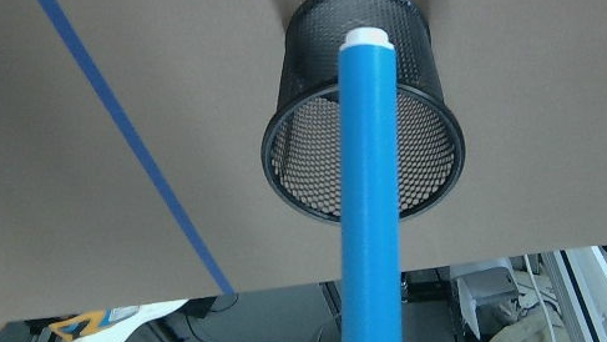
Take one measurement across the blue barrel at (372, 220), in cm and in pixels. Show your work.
Actual size ≈ 1.4 cm
Opposite edges: (342, 221), (398, 220)
Apparent size = √((398 − 342)² + (221 − 220)²) = 56 px
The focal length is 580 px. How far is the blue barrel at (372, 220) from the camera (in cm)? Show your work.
Distance from the camera = focal length × actual size / apparent size = 580 × 1.4 / 56 = 14.5 cm
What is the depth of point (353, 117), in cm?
14.5
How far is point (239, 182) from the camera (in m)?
0.422
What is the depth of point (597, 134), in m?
0.375
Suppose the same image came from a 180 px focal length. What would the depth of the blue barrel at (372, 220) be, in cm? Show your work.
Distance from the camera = focal length × actual size / apparent size = 180 × 1.4 / 56 = 4.5 cm
